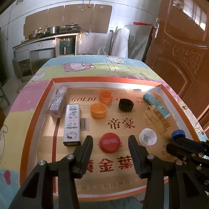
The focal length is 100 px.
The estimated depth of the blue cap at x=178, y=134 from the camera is 5 inches.
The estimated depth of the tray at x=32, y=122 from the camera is 5 inches.
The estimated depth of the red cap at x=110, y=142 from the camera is 5 inches.
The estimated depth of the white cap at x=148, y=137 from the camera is 6 inches.
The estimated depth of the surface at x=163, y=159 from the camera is 5 inches.
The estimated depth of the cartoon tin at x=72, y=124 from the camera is 6 inches.
